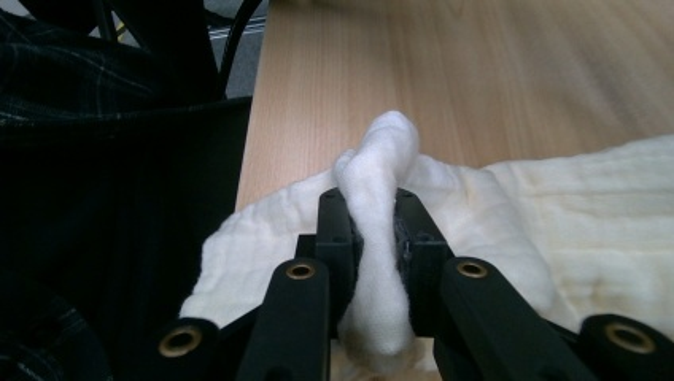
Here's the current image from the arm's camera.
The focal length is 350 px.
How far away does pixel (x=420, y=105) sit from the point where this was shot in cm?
I'd estimate 17.9 cm.
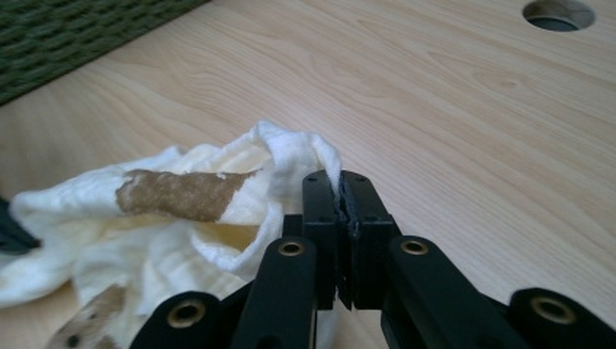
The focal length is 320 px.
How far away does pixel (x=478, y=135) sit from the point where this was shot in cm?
I'd estimate 19.5 cm.
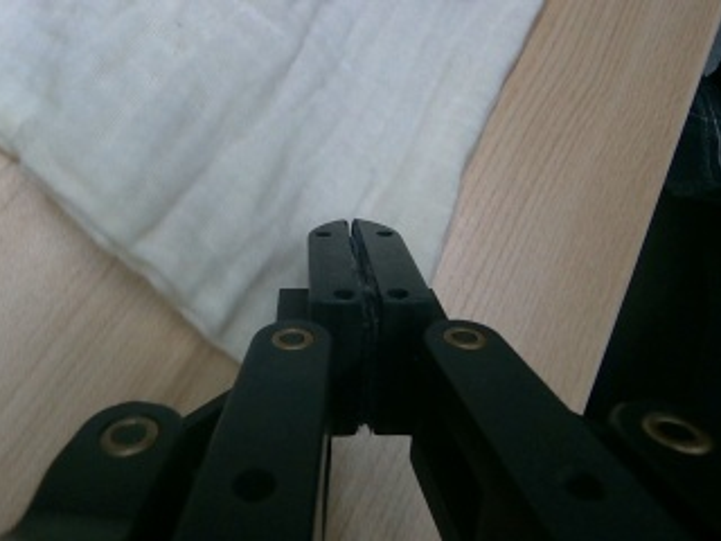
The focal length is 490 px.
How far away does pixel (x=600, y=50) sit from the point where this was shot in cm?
I'd estimate 15.7 cm.
